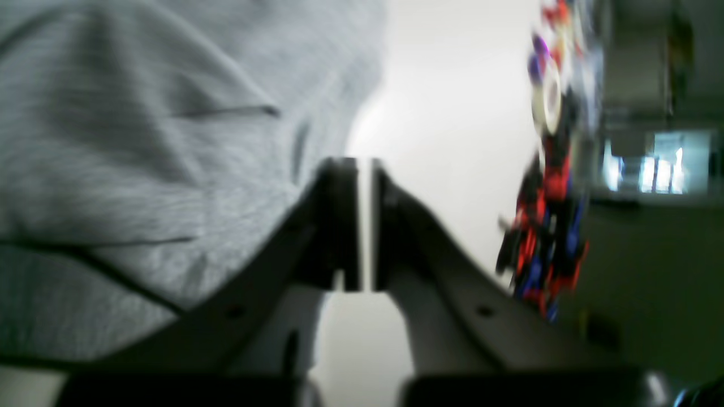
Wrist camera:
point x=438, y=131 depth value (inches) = 12.7
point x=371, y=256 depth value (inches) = 4.0
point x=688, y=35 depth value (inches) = 107.0
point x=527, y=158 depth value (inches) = 22.1
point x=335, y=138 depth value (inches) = 8.4
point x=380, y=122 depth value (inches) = 9.8
